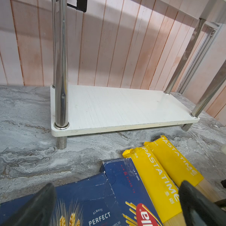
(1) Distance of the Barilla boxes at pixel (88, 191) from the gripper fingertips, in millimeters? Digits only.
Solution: 102
